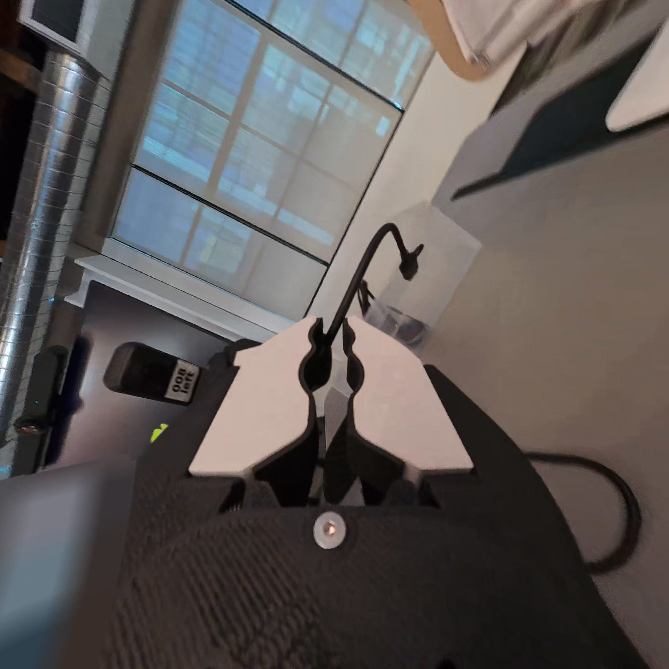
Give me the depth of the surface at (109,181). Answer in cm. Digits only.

251.8

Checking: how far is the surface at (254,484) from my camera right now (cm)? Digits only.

6.1

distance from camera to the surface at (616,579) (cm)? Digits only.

13.8

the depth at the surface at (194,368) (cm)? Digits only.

30.4

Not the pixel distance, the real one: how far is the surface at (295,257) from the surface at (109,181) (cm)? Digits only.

175.9

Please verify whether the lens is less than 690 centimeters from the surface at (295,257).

yes

